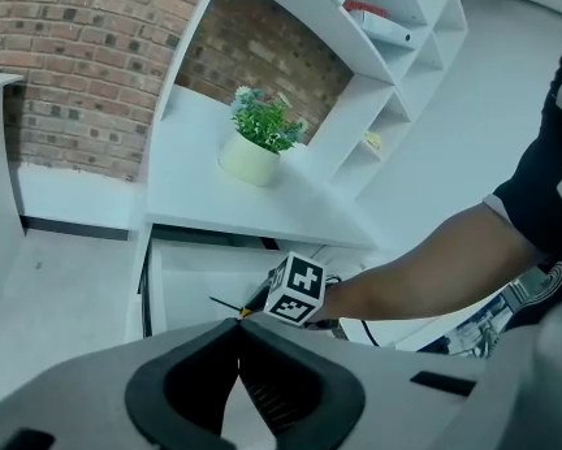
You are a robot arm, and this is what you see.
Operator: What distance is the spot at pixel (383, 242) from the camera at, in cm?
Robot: 76.2 centimeters
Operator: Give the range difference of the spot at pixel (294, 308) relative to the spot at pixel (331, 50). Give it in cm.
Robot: -45.9 centimeters
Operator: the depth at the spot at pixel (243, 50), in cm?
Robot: 59.1 centimeters
